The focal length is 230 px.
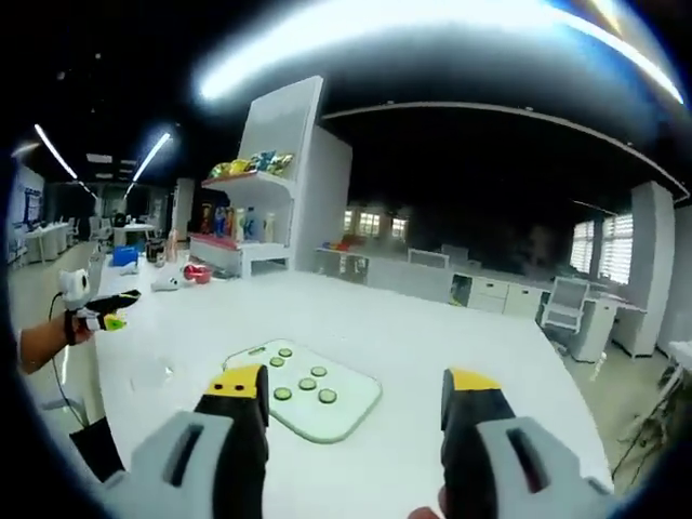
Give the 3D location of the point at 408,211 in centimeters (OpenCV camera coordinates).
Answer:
(89.0, -86.6, 391.2)

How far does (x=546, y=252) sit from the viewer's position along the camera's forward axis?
2994 millimetres

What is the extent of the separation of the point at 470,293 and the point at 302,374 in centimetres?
214.7

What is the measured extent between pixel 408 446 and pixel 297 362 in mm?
278

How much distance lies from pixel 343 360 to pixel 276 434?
0.249 meters

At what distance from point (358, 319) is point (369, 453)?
0.506 metres

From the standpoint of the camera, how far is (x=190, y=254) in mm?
1280

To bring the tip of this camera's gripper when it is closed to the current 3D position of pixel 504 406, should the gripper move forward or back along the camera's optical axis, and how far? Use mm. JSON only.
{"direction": "back", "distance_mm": 73}

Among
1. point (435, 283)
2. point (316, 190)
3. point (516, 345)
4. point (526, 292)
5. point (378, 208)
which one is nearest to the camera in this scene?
point (516, 345)

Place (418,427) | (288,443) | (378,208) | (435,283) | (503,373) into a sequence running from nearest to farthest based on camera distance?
(288,443) → (418,427) → (503,373) → (435,283) → (378,208)

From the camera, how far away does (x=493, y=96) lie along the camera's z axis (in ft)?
5.769

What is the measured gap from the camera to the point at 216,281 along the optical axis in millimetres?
867

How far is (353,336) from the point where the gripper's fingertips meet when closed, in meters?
0.496

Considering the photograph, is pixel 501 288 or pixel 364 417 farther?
pixel 501 288

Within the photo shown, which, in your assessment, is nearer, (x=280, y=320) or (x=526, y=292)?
(x=280, y=320)

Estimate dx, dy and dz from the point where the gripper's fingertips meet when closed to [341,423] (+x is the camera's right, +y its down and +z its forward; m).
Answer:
(-0.037, 0.193, 0.154)

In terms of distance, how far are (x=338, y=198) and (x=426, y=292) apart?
3.066m

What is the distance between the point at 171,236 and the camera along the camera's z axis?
40.51 inches

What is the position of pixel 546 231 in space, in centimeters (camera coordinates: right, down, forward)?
(334.8, -50.3, 299.9)

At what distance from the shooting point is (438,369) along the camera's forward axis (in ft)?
1.532

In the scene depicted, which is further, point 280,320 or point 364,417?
point 280,320

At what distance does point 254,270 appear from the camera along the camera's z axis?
46.54 inches

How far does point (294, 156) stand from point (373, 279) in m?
0.866

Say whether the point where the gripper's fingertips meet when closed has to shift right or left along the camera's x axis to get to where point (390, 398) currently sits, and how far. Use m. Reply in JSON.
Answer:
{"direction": "right", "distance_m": 0.049}

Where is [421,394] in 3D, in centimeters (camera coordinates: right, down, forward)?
(12.3, 26.0, 37.6)

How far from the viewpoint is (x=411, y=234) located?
3911mm

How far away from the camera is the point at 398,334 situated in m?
0.646
